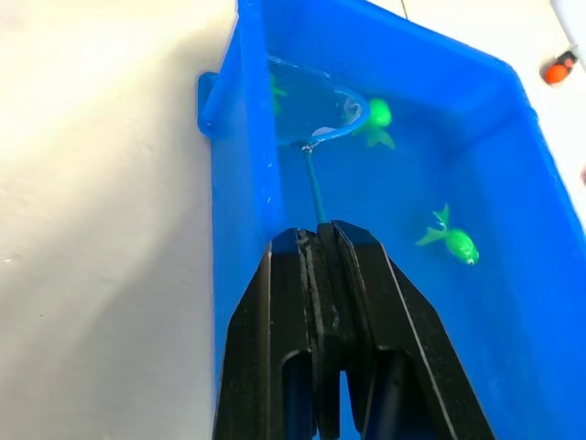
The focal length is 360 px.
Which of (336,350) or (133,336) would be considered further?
(133,336)

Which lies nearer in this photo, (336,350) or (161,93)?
(336,350)

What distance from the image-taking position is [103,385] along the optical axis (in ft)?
0.45

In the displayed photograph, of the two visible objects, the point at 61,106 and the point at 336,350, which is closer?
the point at 336,350

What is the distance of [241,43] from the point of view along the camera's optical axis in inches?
5.73

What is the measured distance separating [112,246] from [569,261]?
0.818 feet

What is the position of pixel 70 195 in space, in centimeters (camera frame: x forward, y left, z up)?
(16.3, 10.2, 1.0)

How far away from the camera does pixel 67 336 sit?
139mm

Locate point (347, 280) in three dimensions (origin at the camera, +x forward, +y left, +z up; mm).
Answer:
(70, -10, -12)

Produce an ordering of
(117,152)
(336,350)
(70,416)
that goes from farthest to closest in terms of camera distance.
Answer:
(117,152), (70,416), (336,350)

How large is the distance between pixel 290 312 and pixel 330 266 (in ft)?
0.06

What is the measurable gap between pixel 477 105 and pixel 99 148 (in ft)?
0.82

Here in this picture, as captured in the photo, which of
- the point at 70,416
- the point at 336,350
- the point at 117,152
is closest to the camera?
the point at 336,350

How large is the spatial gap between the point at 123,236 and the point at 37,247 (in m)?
0.03

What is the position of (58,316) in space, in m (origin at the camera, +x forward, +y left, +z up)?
(0.141, 0.094, -0.040)

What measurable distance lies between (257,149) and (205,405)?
0.11 meters

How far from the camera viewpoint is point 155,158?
0.615ft

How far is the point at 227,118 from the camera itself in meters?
0.17

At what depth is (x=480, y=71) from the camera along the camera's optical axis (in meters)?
0.24

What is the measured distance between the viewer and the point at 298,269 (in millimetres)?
68

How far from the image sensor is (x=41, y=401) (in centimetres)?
12.9

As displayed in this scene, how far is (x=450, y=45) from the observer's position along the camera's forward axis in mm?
222

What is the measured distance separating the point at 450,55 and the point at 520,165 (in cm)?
8.5
